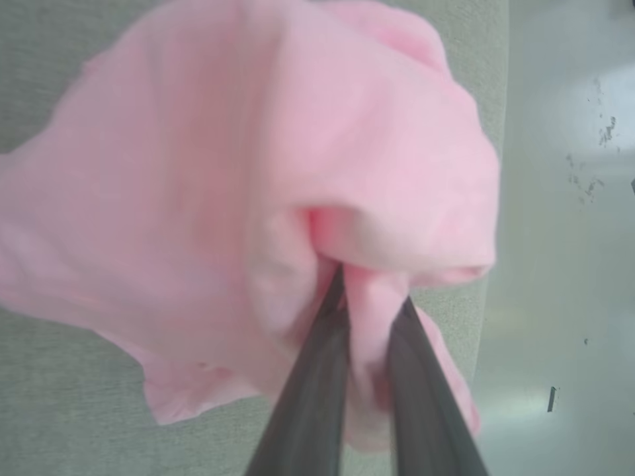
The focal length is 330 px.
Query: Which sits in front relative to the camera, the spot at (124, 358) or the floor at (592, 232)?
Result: I'd say the spot at (124, 358).
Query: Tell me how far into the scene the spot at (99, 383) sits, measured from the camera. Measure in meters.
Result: It's 0.166 m away.
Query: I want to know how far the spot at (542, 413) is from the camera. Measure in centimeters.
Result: Maybe 82.0 cm.
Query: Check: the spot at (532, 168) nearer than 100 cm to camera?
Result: yep
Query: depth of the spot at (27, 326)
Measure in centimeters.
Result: Roughly 15.3 cm.
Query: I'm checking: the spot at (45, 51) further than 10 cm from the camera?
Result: yep
